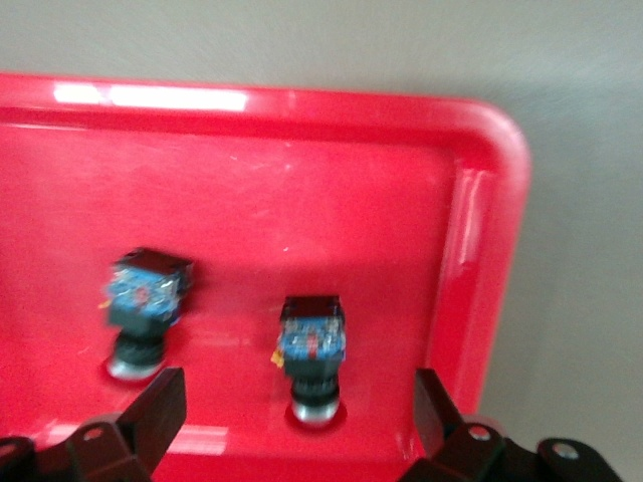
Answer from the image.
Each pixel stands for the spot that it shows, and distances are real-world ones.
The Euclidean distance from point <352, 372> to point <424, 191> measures 12.5 centimeters.
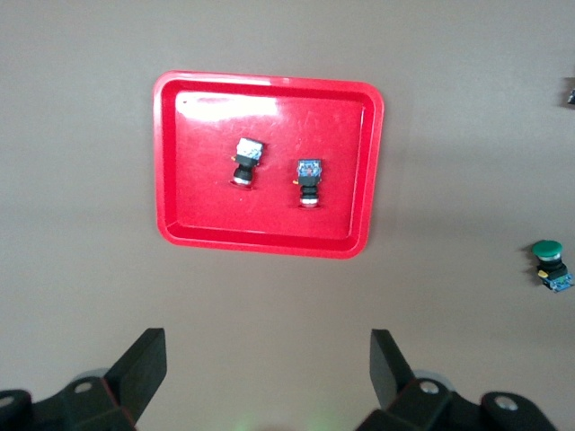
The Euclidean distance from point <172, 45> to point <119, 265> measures 37.2 centimeters.
